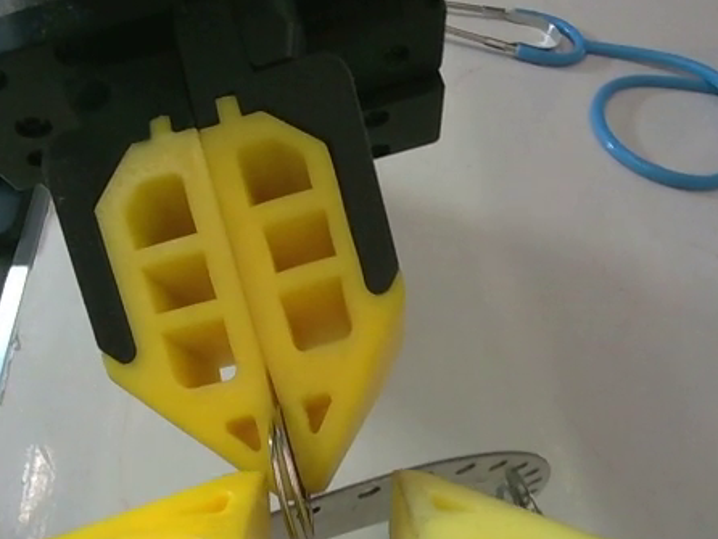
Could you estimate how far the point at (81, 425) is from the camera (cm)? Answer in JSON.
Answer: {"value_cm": 26}
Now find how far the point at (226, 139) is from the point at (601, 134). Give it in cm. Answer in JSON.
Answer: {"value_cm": 37}
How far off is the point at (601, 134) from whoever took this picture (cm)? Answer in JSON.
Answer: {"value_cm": 42}
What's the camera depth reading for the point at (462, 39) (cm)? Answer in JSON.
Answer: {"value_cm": 48}
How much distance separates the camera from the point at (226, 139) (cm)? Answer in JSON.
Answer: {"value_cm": 10}
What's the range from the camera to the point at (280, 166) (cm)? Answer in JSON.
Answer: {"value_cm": 11}
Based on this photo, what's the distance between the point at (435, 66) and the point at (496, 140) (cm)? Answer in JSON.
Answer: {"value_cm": 28}
